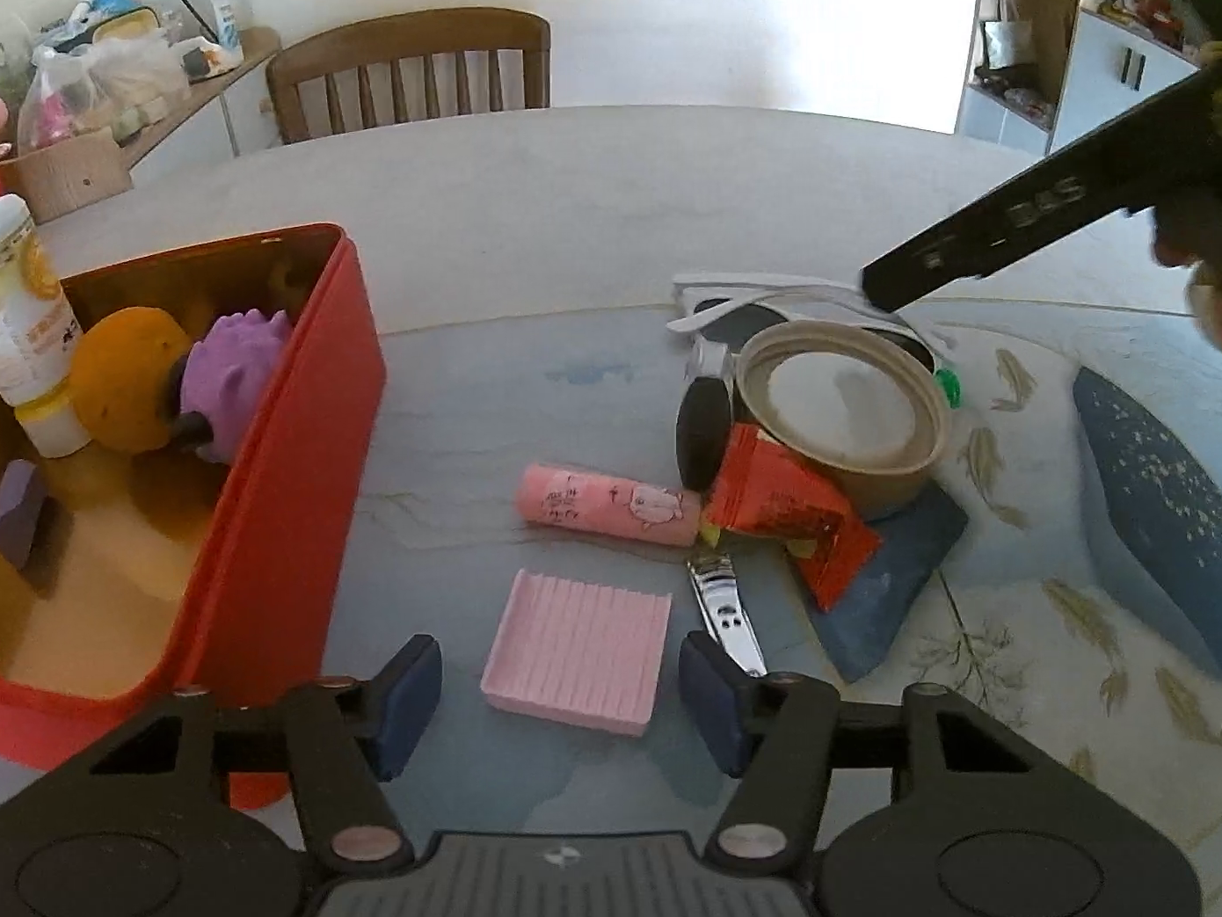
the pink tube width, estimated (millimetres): 17
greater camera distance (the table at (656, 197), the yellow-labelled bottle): table
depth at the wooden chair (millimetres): 831
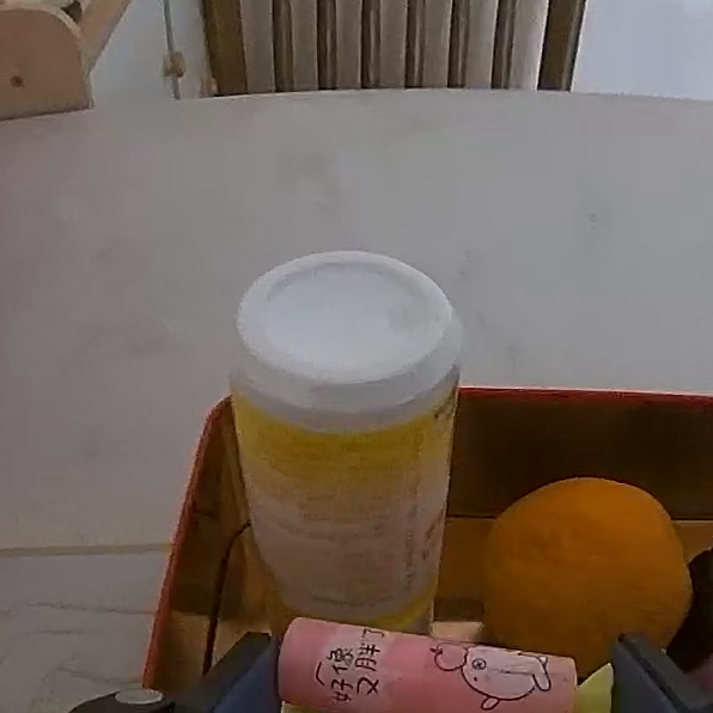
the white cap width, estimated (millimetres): 41
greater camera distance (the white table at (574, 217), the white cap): white table
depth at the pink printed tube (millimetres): 151
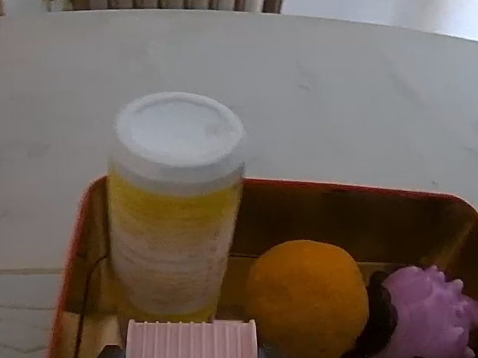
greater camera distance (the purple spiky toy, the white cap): purple spiky toy
